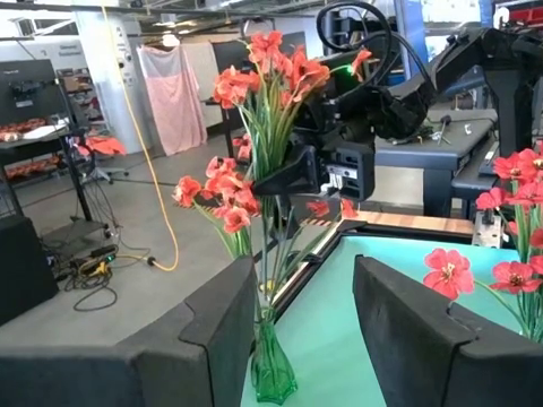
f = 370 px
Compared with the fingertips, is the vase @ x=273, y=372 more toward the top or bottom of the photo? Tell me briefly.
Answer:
The vase @ x=273, y=372 is nearer the bottom of the photo than the fingertips.
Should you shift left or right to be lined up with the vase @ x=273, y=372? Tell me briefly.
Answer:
The vase @ x=273, y=372 lies to the gripper's left.
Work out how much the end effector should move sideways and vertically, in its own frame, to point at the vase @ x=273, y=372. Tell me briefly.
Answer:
Move 1.0 cm to the left and 31.9 cm down.
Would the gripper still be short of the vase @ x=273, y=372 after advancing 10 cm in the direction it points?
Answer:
Yes
